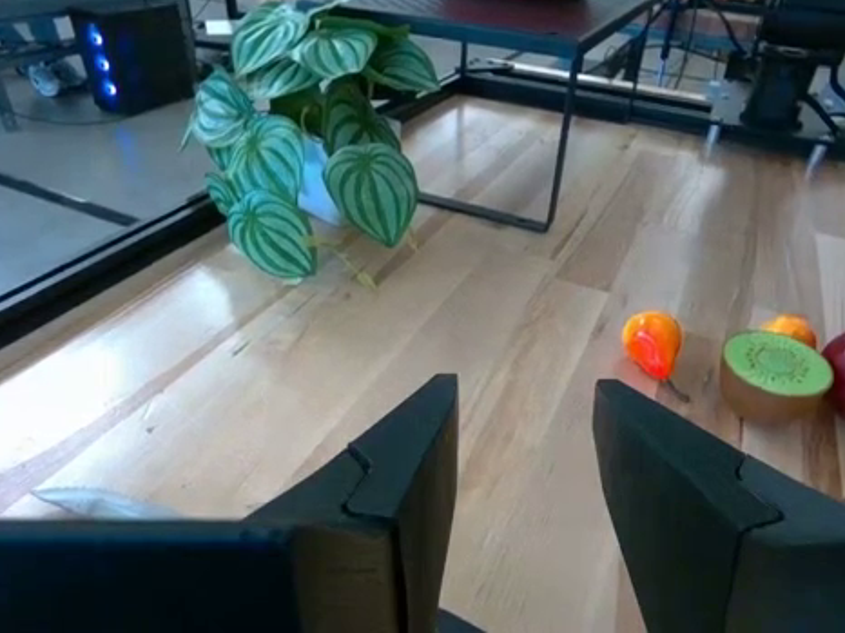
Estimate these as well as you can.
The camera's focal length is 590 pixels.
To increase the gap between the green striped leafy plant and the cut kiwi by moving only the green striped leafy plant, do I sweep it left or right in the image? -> Left.
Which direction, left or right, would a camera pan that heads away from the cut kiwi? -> Left.
